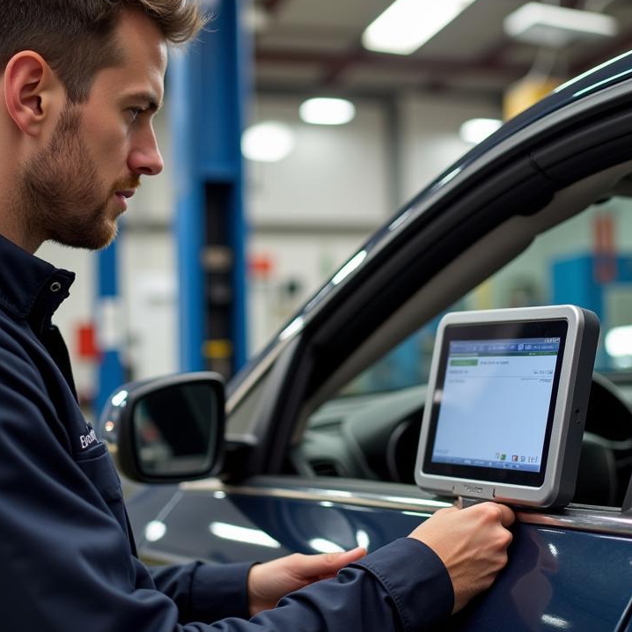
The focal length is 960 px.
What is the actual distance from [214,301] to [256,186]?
20.8ft

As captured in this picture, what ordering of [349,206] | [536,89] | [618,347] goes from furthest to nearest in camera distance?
[349,206], [536,89], [618,347]

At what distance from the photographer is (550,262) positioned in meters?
11.4

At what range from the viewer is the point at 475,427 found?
119 cm

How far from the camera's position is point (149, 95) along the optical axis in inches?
47.7

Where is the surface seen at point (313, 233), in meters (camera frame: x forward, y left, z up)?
(14.21, 0.04, 1.21)

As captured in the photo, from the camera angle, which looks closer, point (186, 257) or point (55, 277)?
point (55, 277)

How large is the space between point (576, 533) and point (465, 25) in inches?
456

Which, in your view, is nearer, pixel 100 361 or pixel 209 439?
pixel 209 439

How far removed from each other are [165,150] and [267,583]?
41.3ft

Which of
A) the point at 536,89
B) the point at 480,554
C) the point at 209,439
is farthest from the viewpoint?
the point at 536,89

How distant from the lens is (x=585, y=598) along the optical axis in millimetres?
937

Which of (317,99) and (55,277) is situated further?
(317,99)

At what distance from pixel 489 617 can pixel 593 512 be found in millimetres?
160

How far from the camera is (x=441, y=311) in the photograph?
1.67 metres

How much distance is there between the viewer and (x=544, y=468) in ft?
3.52

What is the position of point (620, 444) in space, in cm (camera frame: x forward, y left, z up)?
(227, -71, -30)

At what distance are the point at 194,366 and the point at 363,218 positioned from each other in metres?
8.28

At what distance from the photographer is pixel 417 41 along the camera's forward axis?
414 inches

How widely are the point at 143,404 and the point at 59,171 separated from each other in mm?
742

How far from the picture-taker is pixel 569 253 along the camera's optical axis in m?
12.1

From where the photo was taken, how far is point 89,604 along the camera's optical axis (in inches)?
35.1

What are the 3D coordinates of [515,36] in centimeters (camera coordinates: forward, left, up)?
(799, -162, 228)
